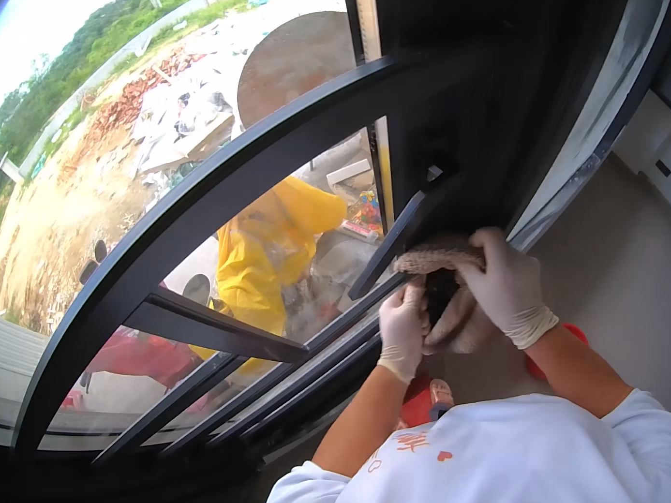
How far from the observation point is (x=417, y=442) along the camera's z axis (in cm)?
22.4

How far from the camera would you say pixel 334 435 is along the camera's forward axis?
0.320 meters

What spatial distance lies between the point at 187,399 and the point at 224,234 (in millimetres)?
921

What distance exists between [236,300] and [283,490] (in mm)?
712

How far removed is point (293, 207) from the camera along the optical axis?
117.0cm

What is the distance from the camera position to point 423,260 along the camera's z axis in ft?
1.036

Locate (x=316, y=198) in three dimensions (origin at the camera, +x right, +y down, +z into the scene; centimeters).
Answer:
(-8.1, -21.9, 122.0)

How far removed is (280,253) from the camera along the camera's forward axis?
1.096 metres

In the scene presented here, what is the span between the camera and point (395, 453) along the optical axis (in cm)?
21.8

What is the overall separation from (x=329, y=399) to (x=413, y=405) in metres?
0.603

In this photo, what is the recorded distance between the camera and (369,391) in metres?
0.332

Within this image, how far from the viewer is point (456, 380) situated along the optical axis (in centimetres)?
170.3

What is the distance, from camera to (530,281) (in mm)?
262

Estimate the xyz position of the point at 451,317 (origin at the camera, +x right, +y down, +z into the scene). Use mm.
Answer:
(183, 106, 441)

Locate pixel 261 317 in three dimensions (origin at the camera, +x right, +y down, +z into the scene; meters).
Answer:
(-0.241, 0.208, 0.922)
